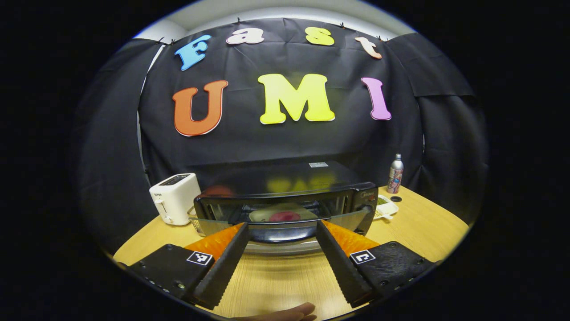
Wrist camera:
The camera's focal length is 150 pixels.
I want to know how far the small white tray near column 385, row 207 is from the camera. 35.3 centimeters
Who's farther from the camera here, the slim metal bottle near column 395, row 174 or the pale round plate near column 261, row 215? the slim metal bottle
Give me the depth of pixel column 261, row 155. 57.8 centimeters
Give me the range from the camera to pixel column 272, row 142. 57.6 centimeters
Quick one: pixel column 191, row 140 or pixel column 378, row 213, which is farther out from the camera? pixel column 191, row 140
30 centimeters — is pixel column 388, row 87 closer than that to the camera? True or false? false
